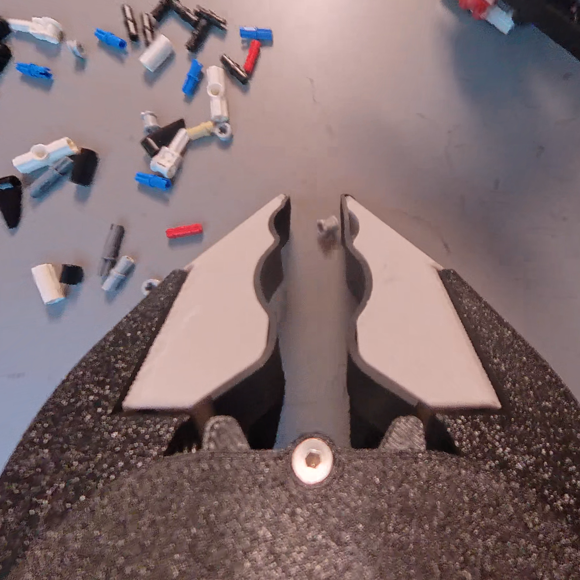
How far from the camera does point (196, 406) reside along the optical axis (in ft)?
0.23

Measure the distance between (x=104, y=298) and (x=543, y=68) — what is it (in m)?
0.23

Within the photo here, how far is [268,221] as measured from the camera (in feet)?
0.38

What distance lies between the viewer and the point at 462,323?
7.9 cm

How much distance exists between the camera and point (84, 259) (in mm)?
166

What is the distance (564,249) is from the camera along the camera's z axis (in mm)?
148

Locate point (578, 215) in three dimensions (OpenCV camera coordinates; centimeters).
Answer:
(13.4, -3.5, 14.7)

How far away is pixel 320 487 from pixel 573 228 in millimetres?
165

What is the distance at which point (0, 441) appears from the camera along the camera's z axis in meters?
0.17

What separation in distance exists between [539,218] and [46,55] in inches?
9.67

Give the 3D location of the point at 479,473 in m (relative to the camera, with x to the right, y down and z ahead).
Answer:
(0.028, 0.026, 0.053)

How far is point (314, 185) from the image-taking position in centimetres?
15.7

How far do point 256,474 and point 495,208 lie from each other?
0.498 feet

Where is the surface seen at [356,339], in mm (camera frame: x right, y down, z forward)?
(15, 10, 78)

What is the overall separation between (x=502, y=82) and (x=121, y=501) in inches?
7.96

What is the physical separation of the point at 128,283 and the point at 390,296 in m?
0.12

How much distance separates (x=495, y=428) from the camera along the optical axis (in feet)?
0.20

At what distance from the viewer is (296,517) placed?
52 millimetres
